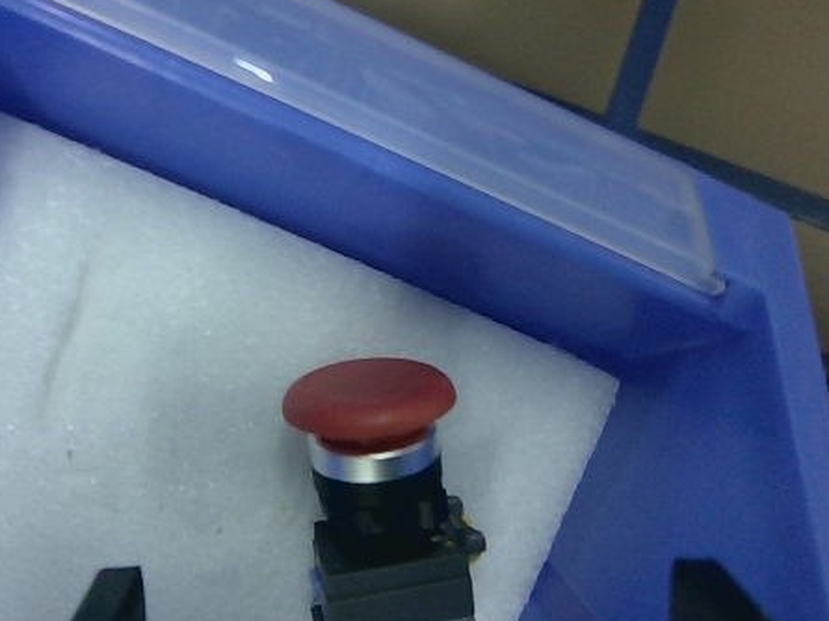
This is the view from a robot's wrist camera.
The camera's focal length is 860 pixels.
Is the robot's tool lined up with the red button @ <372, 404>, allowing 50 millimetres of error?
yes
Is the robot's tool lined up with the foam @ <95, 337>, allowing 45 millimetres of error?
no
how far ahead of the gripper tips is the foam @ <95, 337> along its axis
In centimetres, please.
4.2 centimetres
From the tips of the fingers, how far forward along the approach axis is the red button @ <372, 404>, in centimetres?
2.2 centimetres
